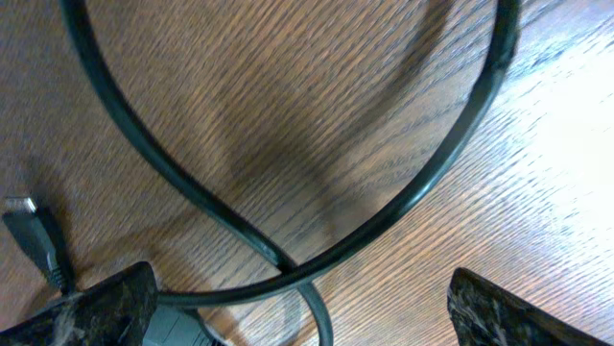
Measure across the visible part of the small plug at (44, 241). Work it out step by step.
Physical size ≈ 1.7 cm
Endpoints: (26, 253), (61, 231)
Size in pixels = sqrt((61 - 26)^2 + (253 - 231)^2) = 41 px
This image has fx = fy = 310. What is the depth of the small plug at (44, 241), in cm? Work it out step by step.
Depth = focal length * physical size / size in pixels = 310 * 1.7 / 41 = 12.9 cm
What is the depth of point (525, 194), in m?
0.113
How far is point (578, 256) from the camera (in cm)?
12.1
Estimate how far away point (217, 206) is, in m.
0.123
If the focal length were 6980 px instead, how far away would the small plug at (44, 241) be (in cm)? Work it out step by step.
Depth = focal length * physical size / size in pixels = 6980 * 1.7 / 41 = 289.4 cm
